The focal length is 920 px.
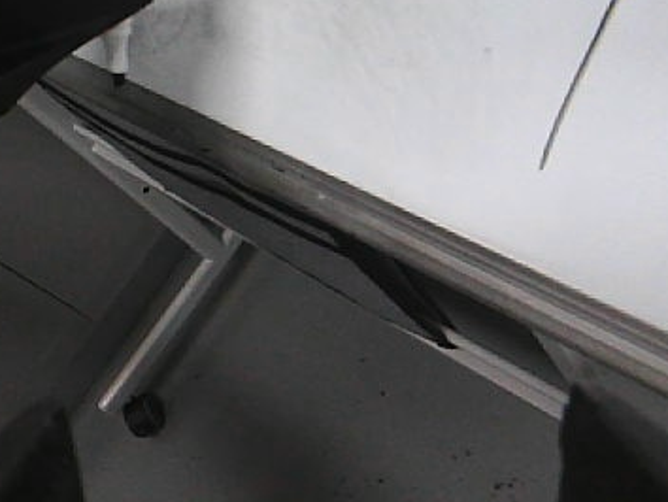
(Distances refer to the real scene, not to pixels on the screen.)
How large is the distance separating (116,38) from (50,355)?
1.01m

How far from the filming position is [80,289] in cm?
135.0

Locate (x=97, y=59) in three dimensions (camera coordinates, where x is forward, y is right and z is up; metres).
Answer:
(0.457, -0.119, 0.096)

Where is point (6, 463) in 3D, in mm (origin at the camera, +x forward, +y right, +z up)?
(93, -33, -21)

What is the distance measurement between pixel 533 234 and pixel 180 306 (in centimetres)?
118.5

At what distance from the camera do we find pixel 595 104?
263 millimetres

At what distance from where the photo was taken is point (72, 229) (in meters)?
1.29

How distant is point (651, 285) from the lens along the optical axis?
273 millimetres

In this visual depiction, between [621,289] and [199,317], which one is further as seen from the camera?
[199,317]

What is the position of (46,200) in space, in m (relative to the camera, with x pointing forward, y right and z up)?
(1.235, -0.388, 0.067)

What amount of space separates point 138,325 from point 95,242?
0.19m

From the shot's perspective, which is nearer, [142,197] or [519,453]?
[519,453]

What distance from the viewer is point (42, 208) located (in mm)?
1238

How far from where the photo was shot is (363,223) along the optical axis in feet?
1.15

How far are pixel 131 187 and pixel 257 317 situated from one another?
0.30 metres

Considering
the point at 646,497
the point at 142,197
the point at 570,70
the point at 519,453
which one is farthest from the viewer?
the point at 142,197

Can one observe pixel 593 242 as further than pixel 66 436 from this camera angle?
Yes

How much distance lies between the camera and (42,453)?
9.9 centimetres

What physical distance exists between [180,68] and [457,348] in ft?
1.28

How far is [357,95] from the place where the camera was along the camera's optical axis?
0.33m

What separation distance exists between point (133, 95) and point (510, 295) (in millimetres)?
222

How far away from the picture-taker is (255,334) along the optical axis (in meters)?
1.41

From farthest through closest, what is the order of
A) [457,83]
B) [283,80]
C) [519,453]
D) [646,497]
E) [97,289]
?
[97,289]
[519,453]
[283,80]
[457,83]
[646,497]
